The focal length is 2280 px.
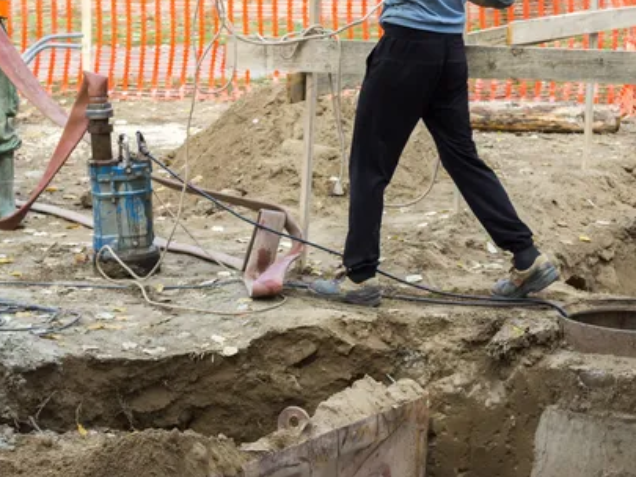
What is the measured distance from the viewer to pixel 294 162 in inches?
659

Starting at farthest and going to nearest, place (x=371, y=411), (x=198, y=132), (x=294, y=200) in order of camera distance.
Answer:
1. (x=198, y=132)
2. (x=294, y=200)
3. (x=371, y=411)

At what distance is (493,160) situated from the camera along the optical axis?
58.1 ft

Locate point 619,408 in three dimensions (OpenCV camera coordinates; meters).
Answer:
(1.39, 0.78, 10.51)

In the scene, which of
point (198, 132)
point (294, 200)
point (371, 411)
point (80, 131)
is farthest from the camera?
point (198, 132)

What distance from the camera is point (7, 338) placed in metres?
10.6

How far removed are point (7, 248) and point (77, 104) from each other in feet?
4.40

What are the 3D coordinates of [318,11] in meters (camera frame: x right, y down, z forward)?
(0.00, -1.25, 12.62)

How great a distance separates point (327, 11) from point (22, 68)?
41.5ft

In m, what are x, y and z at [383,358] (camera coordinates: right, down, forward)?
(0.32, 0.58, 11.09)

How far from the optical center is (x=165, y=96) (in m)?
24.0

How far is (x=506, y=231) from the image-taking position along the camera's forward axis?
1127 centimetres

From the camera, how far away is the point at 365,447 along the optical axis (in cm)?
1001

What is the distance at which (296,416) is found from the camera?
378 inches

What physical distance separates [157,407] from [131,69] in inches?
617

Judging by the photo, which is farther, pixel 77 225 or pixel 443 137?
pixel 77 225

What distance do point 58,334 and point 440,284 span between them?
7.78ft

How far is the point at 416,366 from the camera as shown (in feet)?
36.3

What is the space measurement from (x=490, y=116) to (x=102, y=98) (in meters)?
7.87

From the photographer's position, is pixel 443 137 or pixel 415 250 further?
pixel 415 250

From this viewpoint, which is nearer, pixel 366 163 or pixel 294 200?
pixel 366 163

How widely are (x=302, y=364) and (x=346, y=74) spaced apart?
1.68 m

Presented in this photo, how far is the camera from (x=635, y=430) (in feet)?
34.5
